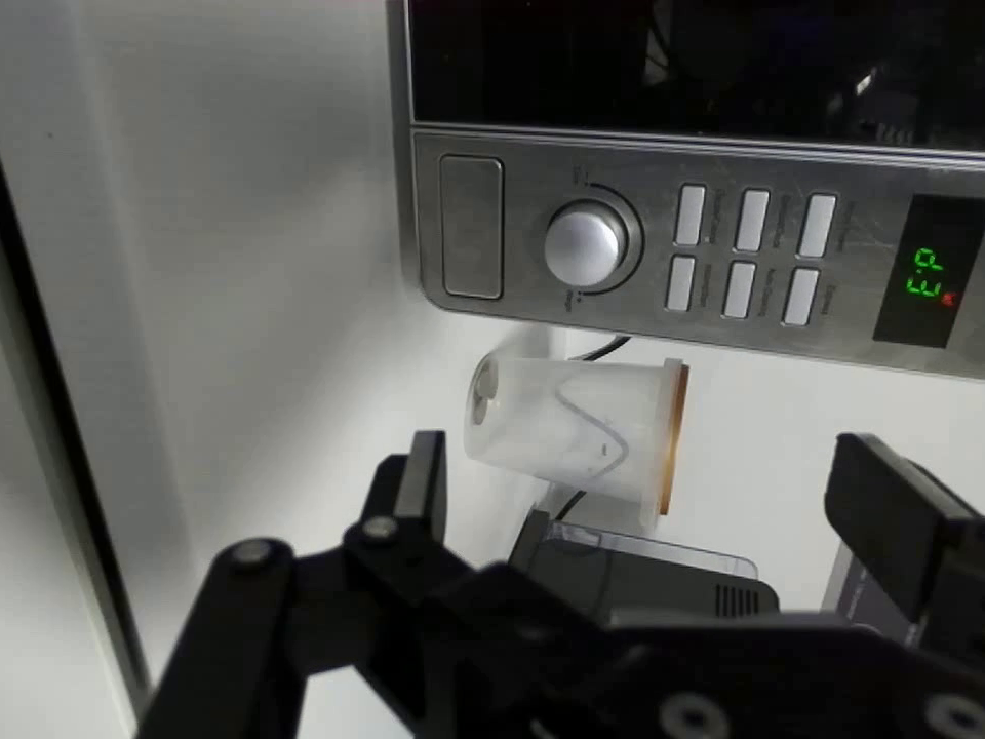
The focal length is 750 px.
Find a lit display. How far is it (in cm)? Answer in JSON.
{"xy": [932, 272], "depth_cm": 25.1}
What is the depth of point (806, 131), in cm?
24.4
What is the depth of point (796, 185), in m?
0.25
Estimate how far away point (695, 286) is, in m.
0.28
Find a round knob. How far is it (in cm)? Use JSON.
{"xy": [585, 244], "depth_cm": 27.1}
